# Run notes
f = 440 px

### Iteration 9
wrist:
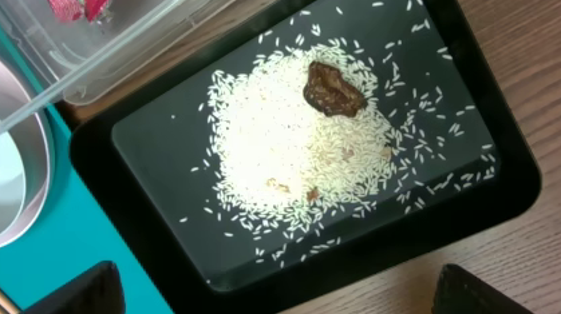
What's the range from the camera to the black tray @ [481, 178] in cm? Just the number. 30.1

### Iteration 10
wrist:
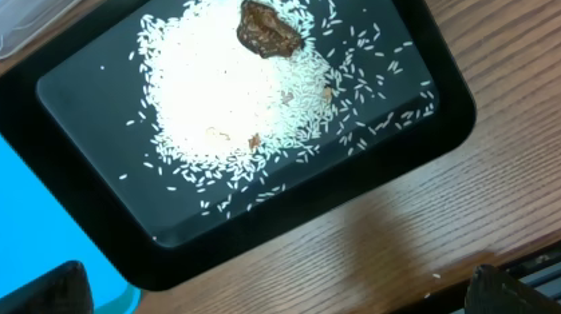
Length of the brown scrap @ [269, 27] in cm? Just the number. 4.4
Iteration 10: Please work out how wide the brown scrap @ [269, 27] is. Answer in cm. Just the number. 2.8
